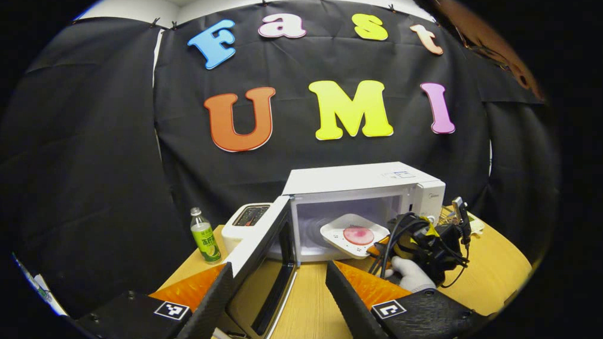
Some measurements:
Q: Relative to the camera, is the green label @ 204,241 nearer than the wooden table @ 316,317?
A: no
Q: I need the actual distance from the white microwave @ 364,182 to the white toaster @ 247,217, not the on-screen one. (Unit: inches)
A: 12.4 inches
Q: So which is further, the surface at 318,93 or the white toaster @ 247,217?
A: the surface at 318,93
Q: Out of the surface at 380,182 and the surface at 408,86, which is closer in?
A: the surface at 380,182
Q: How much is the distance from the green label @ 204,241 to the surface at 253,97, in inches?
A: 25.0 inches
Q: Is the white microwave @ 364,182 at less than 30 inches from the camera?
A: yes
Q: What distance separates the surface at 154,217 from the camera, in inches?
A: 24.2 inches
